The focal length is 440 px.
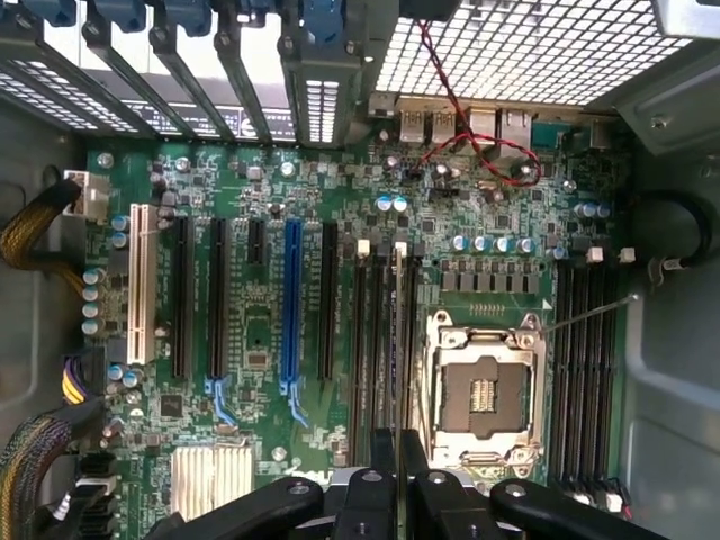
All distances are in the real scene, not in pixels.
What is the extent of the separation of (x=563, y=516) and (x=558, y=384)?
199 millimetres

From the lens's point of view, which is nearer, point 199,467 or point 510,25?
point 510,25

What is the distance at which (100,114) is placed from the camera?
206mm

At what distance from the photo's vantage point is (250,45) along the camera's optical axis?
0.479ft

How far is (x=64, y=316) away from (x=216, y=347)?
8.2cm

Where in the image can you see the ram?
(399,339)

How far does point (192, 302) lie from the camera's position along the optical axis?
0.822 feet

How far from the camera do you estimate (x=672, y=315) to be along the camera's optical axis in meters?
0.24

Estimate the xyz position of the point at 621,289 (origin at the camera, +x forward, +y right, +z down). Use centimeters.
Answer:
(27.2, 16.3, 0.9)

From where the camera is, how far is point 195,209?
0.25m

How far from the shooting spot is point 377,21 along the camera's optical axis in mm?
154

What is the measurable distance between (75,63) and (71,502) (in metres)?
0.21

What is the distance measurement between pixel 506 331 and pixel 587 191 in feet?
0.33

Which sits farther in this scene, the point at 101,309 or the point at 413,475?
the point at 101,309

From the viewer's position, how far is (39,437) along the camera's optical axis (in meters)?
0.17

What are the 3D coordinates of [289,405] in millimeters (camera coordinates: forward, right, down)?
(256, -40, 76)

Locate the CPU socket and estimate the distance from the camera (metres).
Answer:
[484, 389], 0.266 metres

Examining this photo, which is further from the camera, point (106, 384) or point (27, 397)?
point (106, 384)

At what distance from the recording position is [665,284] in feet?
0.82
